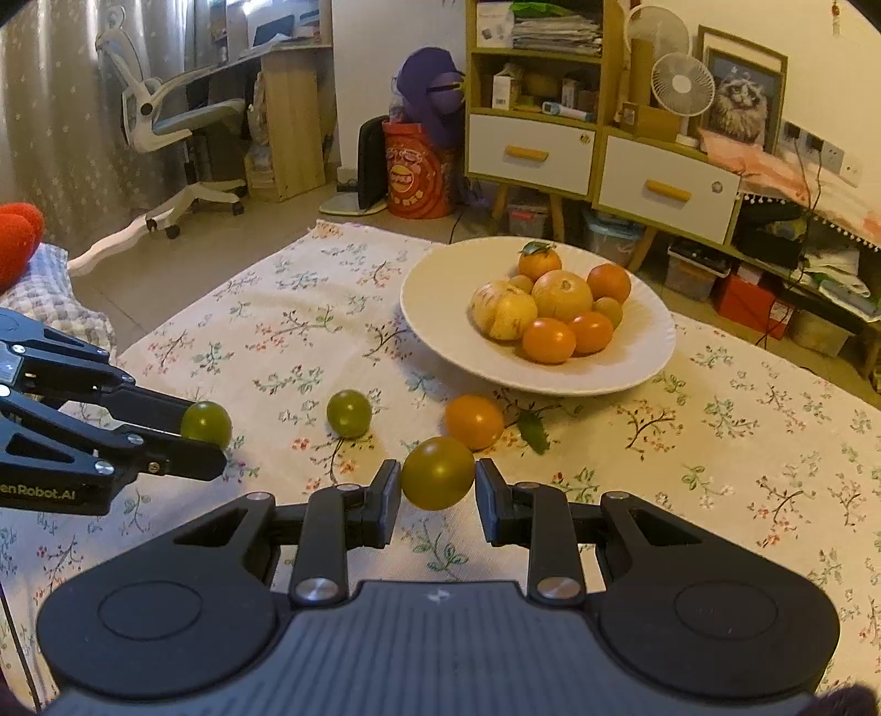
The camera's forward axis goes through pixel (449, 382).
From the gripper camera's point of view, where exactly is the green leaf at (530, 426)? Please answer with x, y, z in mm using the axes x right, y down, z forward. 60, 33, 256
